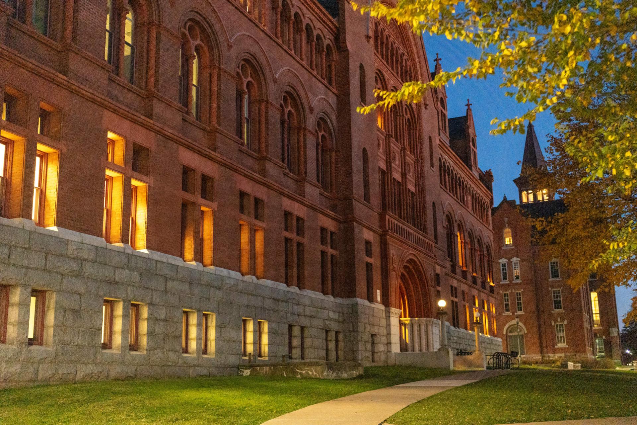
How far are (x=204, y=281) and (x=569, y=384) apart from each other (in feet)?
41.2

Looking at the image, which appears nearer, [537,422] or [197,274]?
[537,422]

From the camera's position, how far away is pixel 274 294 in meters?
29.0

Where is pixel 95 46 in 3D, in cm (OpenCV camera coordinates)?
(-662, -493, 2086)

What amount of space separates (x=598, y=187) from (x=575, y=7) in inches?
721

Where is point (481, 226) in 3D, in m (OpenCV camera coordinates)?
(16.84, 1.42, 72.44)

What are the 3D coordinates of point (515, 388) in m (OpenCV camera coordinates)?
(5.93, 5.28, 21.12)

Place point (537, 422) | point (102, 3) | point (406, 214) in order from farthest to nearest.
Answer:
point (406, 214)
point (102, 3)
point (537, 422)

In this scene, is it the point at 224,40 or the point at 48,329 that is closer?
the point at 48,329

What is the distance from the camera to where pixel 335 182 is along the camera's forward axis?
123 feet

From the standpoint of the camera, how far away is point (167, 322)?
2208 cm

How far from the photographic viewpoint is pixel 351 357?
115ft

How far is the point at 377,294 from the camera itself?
128 ft

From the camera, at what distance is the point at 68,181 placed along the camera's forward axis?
19.0 metres

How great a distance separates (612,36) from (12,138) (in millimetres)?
14123

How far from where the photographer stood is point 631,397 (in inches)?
745

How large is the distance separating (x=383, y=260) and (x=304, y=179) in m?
9.48

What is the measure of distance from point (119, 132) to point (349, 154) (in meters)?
18.0

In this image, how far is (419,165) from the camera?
50.5 meters

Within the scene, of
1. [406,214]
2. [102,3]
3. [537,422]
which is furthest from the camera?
[406,214]

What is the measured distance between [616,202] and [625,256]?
654cm

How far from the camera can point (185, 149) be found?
24500mm

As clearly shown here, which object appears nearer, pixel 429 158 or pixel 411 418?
pixel 411 418
